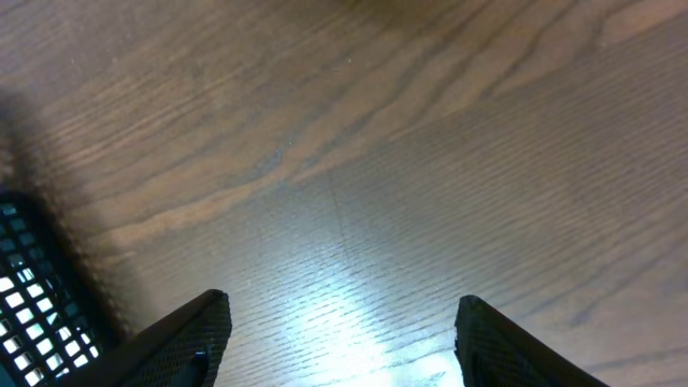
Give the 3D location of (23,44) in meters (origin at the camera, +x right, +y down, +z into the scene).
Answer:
(-0.233, -0.108, 0.254)

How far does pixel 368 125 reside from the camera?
0.24 metres

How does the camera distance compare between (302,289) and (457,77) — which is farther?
(302,289)

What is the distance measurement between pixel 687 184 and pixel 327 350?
0.28 metres

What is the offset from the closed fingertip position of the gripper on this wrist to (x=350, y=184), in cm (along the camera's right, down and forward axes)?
(0.7, -4.0, 15.6)

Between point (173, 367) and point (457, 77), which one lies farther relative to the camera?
point (457, 77)

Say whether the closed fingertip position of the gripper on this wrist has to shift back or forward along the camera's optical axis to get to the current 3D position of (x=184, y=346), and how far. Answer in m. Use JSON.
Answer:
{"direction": "back", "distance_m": 0.025}

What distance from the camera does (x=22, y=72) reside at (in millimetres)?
257

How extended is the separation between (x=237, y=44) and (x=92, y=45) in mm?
107

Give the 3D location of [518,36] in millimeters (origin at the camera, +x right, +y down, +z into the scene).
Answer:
(116, -101, 225)

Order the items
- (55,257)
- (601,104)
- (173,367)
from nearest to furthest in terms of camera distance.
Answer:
(173,367) < (601,104) < (55,257)

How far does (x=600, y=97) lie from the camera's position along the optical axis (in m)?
0.23

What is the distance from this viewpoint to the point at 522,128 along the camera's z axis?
234 mm

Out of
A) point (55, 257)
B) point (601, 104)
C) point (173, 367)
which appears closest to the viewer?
point (173, 367)

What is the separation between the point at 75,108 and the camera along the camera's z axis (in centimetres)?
25.8

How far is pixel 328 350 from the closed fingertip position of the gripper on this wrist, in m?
0.20

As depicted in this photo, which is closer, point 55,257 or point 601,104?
point 601,104

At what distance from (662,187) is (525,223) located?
9.1 centimetres

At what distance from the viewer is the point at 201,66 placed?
0.24 meters

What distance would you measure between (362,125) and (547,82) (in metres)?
0.12

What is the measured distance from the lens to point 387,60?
0.23 metres

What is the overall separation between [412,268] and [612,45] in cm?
19.6

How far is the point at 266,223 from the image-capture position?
26.1 cm

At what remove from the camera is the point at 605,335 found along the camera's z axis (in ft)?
0.83

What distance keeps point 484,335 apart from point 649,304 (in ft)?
0.85

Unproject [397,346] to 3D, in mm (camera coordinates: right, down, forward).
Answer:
(44, 120, 269)

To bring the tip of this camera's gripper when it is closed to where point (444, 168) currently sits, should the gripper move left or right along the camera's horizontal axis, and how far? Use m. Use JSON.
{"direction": "right", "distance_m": 0.072}
